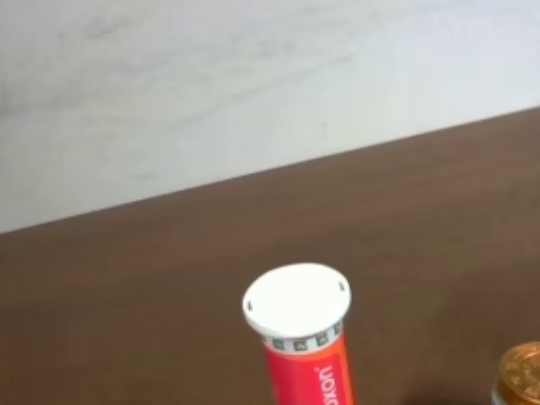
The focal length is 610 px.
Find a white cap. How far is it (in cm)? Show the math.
Pixel: (298, 297)
Edge pixels: (243, 301), (350, 301)
Apparent size = 350 - 243 = 107 px
Physical size ≈ 3.2 cm
Distance = focal length · physical size / apparent size = 610 · 3.2 / 107 = 18.2 cm
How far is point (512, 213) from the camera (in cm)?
46.1
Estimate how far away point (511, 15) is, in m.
0.58
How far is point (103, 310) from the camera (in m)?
0.46
